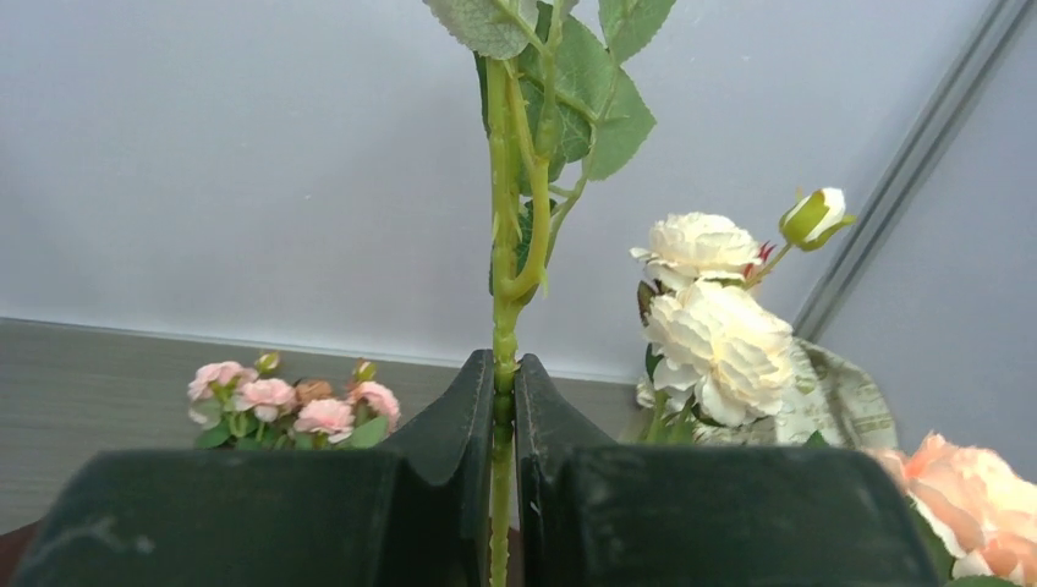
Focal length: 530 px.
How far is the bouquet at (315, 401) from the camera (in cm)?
61.9
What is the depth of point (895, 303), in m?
0.639
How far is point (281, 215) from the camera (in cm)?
65.8
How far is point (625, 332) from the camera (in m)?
0.777
